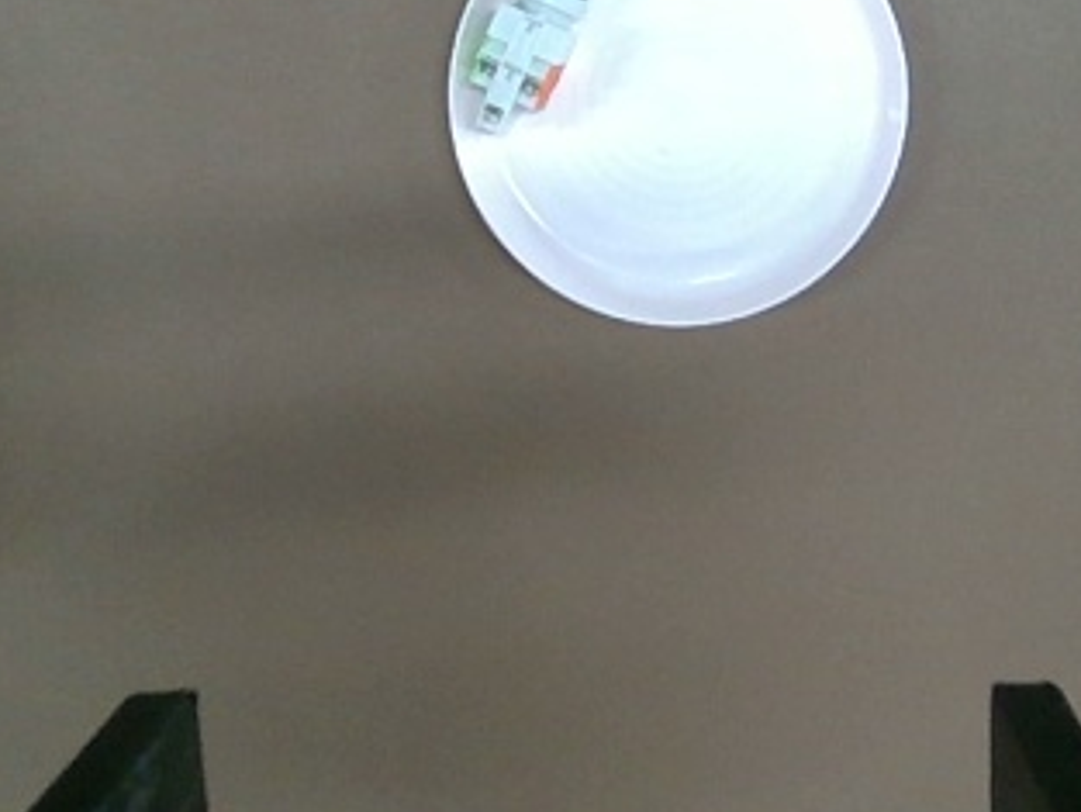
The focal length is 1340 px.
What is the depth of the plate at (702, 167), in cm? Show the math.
Actual size ≈ 18.3 cm
Opposite edges: (450, 95), (906, 95)
Size in the image = 906 - 450 = 456 px
Depth = focal length × actual size / size in the image = 1340 × 18.3 / 456 = 53.8 cm
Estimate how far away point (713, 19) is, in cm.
54.5
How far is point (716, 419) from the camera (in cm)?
57.2
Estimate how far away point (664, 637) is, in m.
0.587
